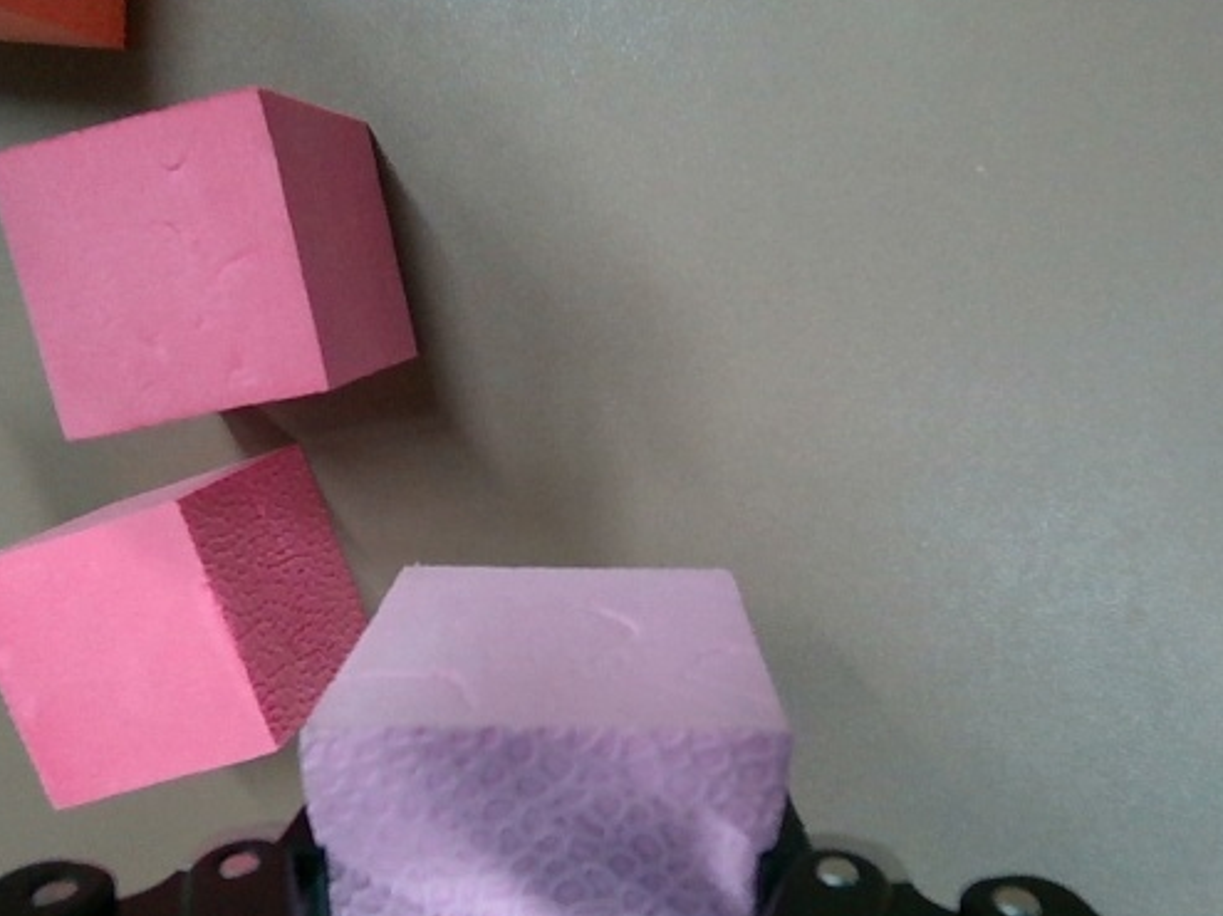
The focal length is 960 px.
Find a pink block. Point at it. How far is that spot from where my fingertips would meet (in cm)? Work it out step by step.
Where the fingertips would meet: at (561, 811), depth: about 16.4 cm
Pink block: at (164, 635), depth: about 20.7 cm
Forward = object depth - fingertip depth = 20.7 - 16.4 = 4.3 cm
Right of the fingertips: about -8.9 cm
Down from the fingertips: about -2.2 cm
Straight-line distance = sqrt(forward^2 + right^2 + down^2) = sqrt(4.3^2 + (-8.9)^2 + (-2.2)^2) = 10.1 cm
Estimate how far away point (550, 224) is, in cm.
23.8
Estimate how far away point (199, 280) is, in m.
0.19
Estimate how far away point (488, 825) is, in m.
0.12
